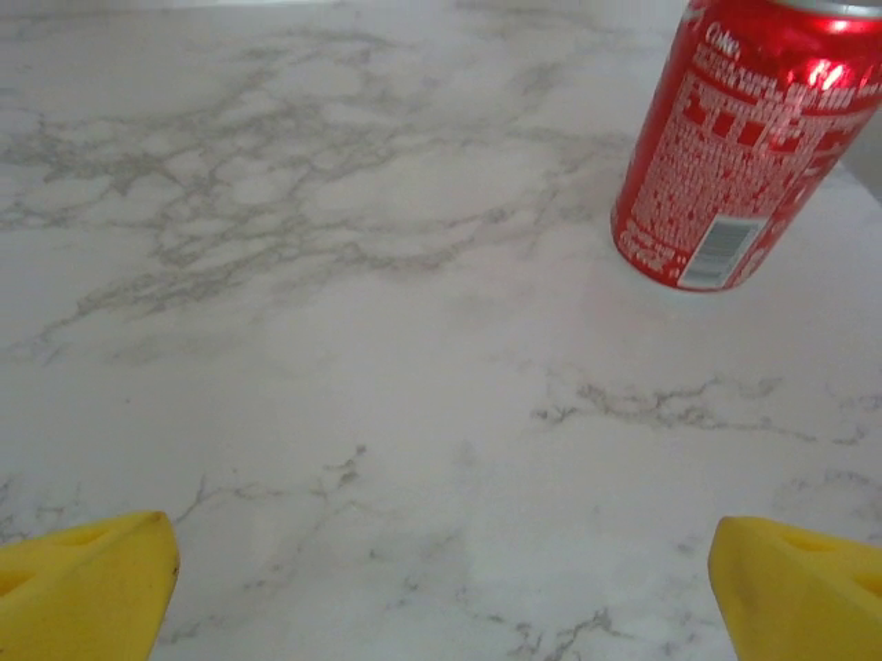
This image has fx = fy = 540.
Distance between end-effector fingertips and the red aluminium drink can? 15.3 cm
